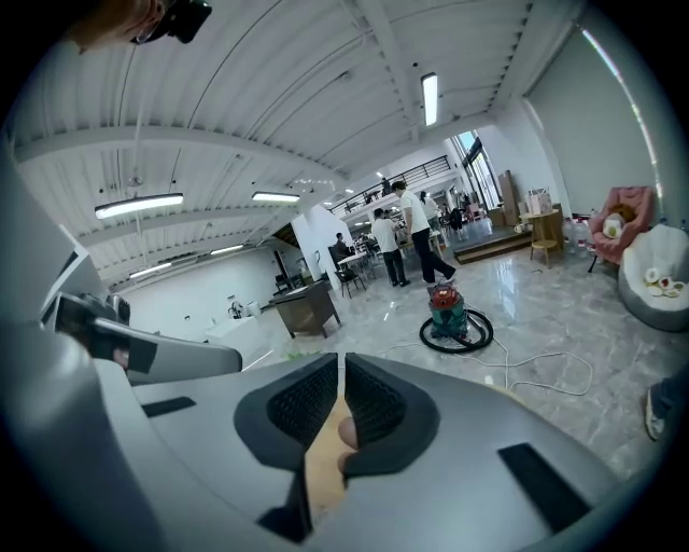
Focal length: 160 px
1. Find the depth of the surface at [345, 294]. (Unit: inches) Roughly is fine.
157 in.
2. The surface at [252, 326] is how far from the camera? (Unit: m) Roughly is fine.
2.74 m.
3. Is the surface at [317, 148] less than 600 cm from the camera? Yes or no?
Yes.
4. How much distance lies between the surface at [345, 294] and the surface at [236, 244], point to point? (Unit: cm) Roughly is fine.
384 cm.
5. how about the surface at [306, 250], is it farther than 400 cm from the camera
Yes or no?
Yes.
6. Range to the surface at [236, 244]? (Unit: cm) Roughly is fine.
466 cm.
